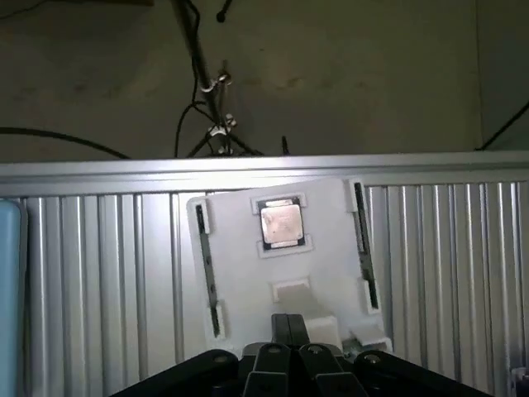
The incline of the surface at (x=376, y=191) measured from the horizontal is 0°.
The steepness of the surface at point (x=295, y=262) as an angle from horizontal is 1°.
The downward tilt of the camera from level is 85°.
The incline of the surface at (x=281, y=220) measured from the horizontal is 4°.
